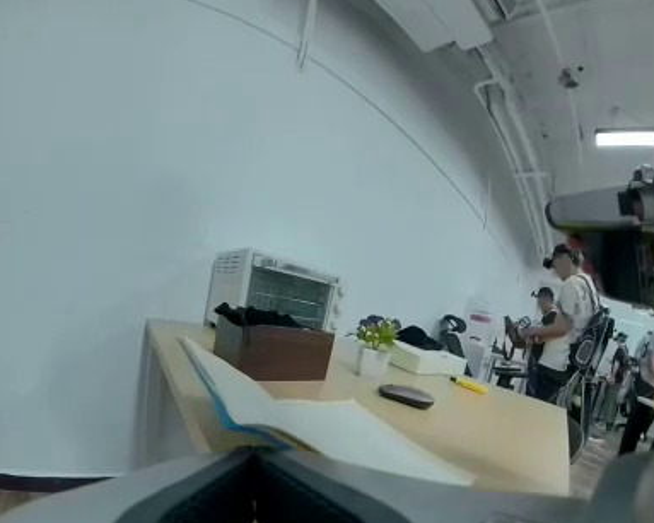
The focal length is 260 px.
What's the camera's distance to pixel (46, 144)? Around 0.49 metres.
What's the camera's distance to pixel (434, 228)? Around 2.02 metres.
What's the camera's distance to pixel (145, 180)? Around 0.71 metres.
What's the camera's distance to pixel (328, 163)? Around 1.27 metres.
